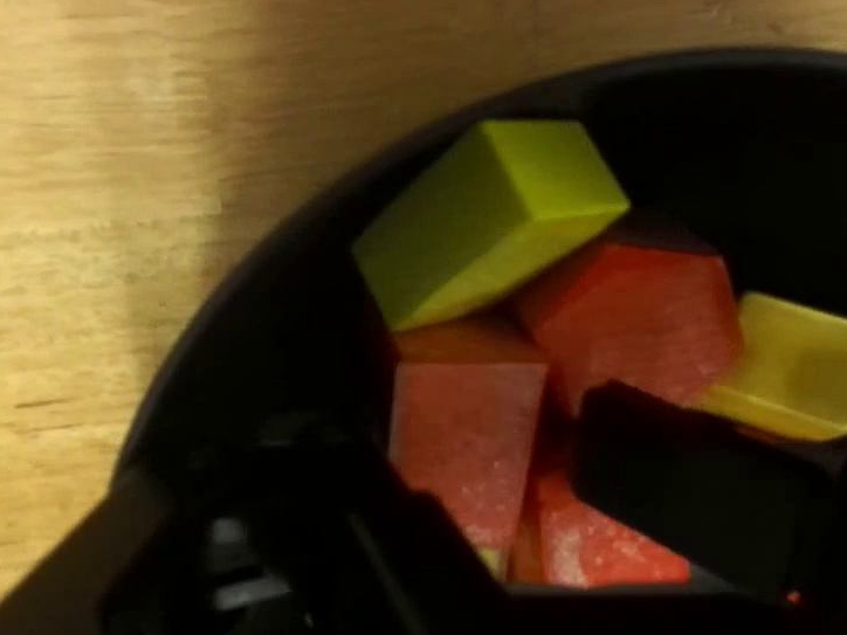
<question>If the small yellow block @ column 797, row 388 were shoved sideways into the green block @ column 516, row 199, which side of the small yellow block @ column 797, row 388 would take the hit, left or right, as the camera sees it?</question>
<answer>Left</answer>
<question>If the arm must stay on the far side of the small yellow block @ column 797, row 388 from the red block @ column 625, row 310, which side of the small yellow block @ column 797, row 388 should it be on, left or right?</question>
<answer>Right</answer>
<question>Scanning the photo from top to bottom, which of the red block @ column 625, row 310 or the green block @ column 516, row 199 would you reach first?</question>
<answer>The green block</answer>
